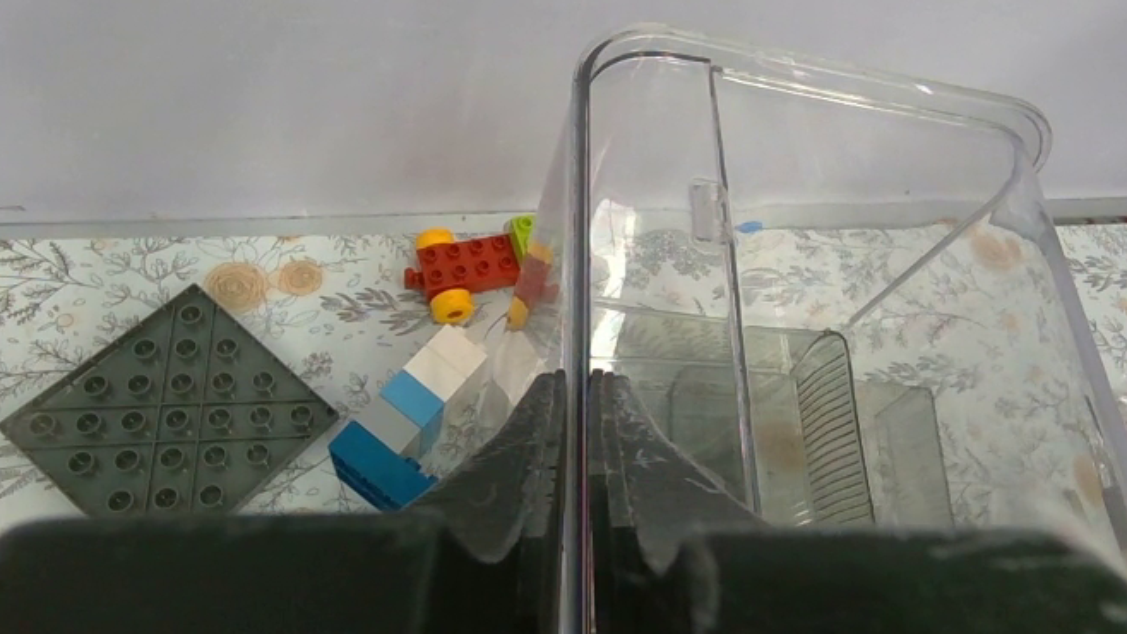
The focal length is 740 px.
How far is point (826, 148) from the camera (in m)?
0.24
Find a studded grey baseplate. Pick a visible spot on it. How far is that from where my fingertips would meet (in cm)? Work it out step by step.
Where the fingertips would meet: pixel (587, 392), depth ~ 14.9 cm
Studded grey baseplate: pixel (184, 415), depth ~ 42.8 cm
Forward = object depth - fingertip depth = 42.8 - 14.9 = 27.9 cm
Right of the fingertips ~ -24.0 cm
Down from the fingertips ~ 4.9 cm
Straight-line distance = sqrt(forward**2 + right**2 + down**2) = sqrt(27.9**2 + (-24.0)**2 + 4.9**2) = 37.1 cm
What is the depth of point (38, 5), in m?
0.34
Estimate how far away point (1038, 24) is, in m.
0.47
